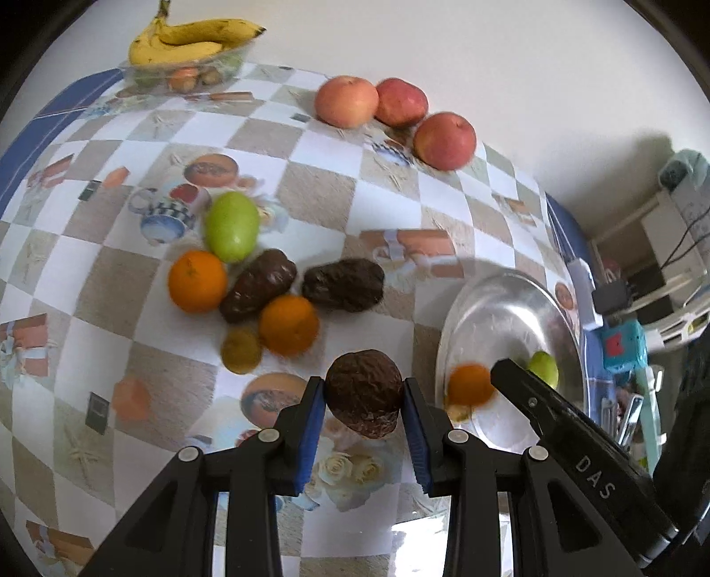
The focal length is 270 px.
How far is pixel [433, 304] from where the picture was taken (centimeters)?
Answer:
22.4 cm
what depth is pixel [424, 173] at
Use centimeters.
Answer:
28.0 cm
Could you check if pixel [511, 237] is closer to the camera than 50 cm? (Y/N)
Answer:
Y
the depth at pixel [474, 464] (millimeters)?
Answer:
62 mm
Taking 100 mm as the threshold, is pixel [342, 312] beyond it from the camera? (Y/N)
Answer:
Y
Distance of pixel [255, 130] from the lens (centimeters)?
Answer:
21.7 cm
